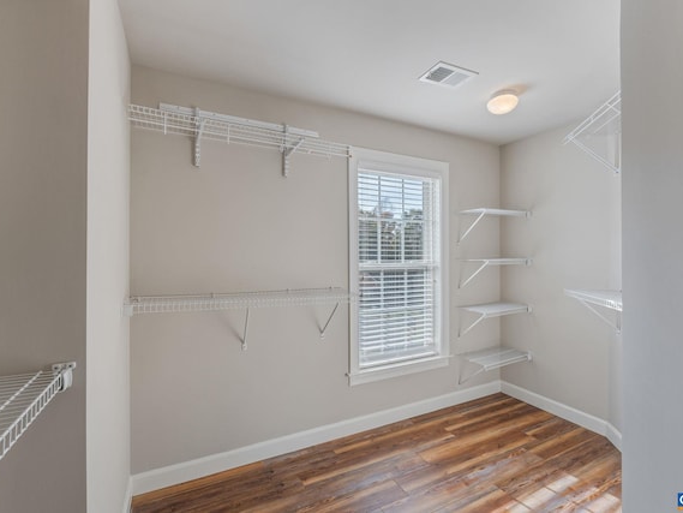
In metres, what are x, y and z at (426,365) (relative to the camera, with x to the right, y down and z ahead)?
(0.73, 0.93, 2.83)

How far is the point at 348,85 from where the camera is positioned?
2.11m

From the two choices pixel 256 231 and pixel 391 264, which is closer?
pixel 256 231

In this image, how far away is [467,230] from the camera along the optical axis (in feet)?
10.1

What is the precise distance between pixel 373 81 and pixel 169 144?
1.29 meters

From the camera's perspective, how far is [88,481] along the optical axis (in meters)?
0.95

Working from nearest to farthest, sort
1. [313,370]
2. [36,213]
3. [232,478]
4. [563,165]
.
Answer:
[36,213]
[232,478]
[313,370]
[563,165]

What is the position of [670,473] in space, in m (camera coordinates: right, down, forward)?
(0.83, 0.55, 0.85)

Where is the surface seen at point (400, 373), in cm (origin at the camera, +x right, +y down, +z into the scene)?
(48, 95, 269)

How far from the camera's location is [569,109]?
8.13 feet

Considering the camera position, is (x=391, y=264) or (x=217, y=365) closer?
(x=217, y=365)

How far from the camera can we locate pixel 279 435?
221 cm

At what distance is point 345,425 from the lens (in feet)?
8.04

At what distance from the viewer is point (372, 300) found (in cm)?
265

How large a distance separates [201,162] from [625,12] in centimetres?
196

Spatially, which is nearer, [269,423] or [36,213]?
[36,213]

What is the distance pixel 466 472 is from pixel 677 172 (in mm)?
1993

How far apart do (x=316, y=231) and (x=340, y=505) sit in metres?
1.64

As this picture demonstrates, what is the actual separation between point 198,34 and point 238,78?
0.40 metres

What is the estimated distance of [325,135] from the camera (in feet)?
7.80

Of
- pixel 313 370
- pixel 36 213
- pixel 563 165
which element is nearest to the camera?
pixel 36 213

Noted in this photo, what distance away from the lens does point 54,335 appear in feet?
2.91

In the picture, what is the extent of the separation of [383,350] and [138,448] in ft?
5.73
